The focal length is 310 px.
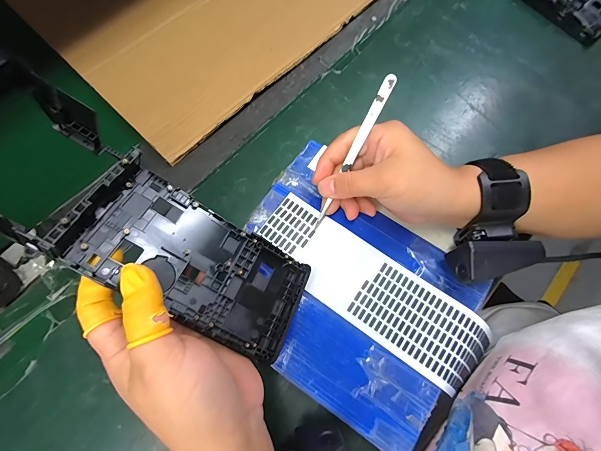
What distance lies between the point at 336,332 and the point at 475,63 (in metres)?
0.332

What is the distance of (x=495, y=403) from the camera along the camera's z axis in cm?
20.7

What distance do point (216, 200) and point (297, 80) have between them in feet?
0.527

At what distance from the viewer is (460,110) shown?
0.335 metres

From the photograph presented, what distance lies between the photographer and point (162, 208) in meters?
0.209

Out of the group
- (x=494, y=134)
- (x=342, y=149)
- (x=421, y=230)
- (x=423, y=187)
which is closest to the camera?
(x=423, y=187)

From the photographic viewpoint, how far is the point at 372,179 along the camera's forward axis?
228 mm

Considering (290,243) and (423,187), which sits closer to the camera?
(423,187)

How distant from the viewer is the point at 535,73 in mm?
357

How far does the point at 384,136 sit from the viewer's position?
0.777 ft

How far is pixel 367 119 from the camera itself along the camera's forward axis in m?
0.238

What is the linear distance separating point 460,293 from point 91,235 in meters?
0.276

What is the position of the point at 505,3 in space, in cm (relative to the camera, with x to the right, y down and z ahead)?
(25.1, -27.3, 38.4)

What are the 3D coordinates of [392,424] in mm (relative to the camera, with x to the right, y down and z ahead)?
(69, 150, 235)

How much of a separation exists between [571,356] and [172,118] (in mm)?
374

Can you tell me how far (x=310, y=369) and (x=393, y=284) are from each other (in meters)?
0.097

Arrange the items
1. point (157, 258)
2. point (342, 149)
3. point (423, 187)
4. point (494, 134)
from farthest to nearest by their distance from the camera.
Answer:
1. point (494, 134)
2. point (342, 149)
3. point (423, 187)
4. point (157, 258)

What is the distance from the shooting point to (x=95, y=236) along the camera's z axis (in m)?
0.185

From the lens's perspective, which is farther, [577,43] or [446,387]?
[577,43]

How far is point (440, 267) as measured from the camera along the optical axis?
27.3cm

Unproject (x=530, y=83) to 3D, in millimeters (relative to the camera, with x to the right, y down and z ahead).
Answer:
(257, -159, 351)

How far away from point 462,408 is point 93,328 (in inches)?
10.16

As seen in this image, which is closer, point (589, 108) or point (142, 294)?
point (142, 294)
